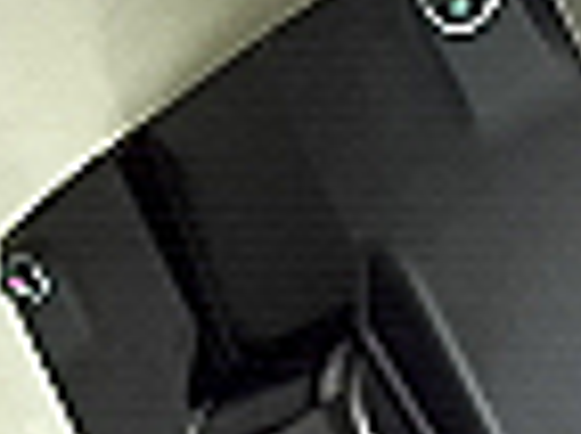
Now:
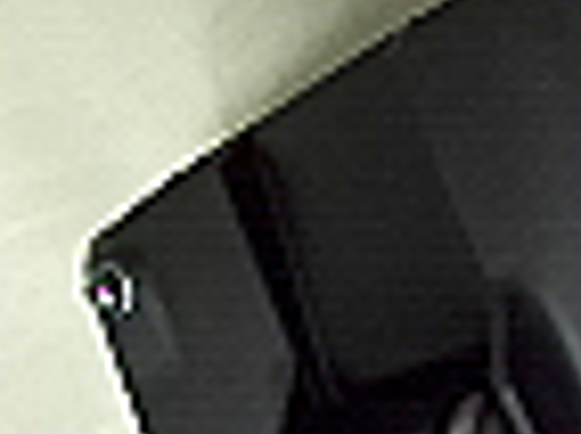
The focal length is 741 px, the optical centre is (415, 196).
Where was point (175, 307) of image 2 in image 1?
[86, 292]
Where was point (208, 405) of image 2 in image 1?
[124, 375]
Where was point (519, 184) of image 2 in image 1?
[371, 163]
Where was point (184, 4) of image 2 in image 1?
[76, 5]
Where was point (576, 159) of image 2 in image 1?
[415, 140]
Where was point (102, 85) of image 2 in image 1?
[1, 86]
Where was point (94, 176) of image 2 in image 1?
[0, 173]
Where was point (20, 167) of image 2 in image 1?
out of view
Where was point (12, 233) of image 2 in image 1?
out of view
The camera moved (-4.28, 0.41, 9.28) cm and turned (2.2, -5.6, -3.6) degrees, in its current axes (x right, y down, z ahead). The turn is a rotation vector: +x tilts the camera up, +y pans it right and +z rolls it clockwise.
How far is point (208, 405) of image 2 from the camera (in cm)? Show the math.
Same point in image 1: (124, 375)
Lens distortion: small
Corrected for the turn = (124, 375) rotated by (-2.2, 5.6, 3.6) degrees = (191, 383)
Parallax in y = 383 - 405 = -22 px
Pixels from centre = 383 - 196 = 187 px
Depth = (focal length * move down - pixels from centre * move ahead) / parallax = (741 * 0.41 - 187 * 9.28) / (-22) = (303.81 - 1735.36) / (-22) = -1431.55 / (-22) = 65.1 cm
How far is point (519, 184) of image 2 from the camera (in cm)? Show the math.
Same point in image 1: (371, 163)
Lens distortion: small
Corrected for the turn = (371, 163) rotated by (-2.2, 5.6, 3.6) degrees = (445, 191)
Parallax in x = 445 - 519 = -74 px
Pixels from centre = 445 - 415 = 30 px
Depth = (focal length * move right - pixels from centre * move ahead) / parallax = (741 * (-4.28) - 30 * 9.28) / (-74) = (-3171.48 - 278.4) / (-74) = -3449.88 / (-74) = 46.6 cm
